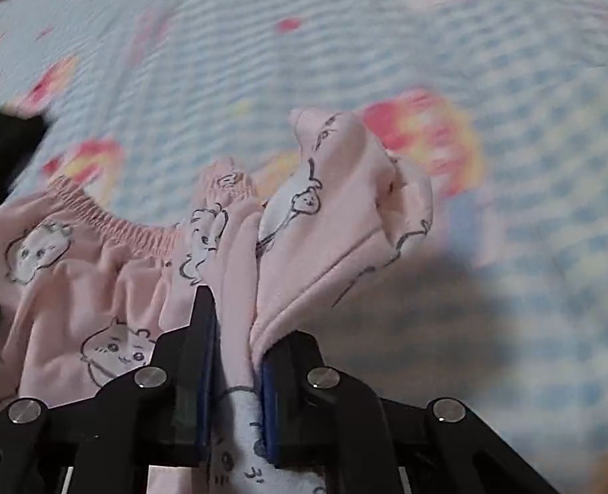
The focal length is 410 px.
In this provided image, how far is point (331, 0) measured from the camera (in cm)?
43.9

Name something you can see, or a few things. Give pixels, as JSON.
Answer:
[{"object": "trousers", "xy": [75, 279]}]

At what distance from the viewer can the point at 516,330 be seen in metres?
0.207

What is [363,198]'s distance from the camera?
117mm

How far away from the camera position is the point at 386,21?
391mm

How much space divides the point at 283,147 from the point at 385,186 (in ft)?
0.760

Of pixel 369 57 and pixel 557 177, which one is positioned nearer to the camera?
pixel 557 177

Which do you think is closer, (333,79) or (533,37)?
(533,37)

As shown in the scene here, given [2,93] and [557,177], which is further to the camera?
[2,93]

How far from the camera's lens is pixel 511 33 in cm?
29.7

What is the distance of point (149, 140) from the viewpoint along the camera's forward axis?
39.5 centimetres

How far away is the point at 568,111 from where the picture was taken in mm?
236

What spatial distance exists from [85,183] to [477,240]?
37.0 cm

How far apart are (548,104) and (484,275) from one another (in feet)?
0.462

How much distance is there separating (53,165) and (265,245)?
0.406m

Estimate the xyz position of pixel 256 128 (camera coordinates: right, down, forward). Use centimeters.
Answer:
(-4.2, -10.9, 36.2)

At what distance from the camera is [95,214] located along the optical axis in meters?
0.186

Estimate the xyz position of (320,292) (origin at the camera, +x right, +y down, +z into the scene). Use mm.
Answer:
(4, 12, 106)
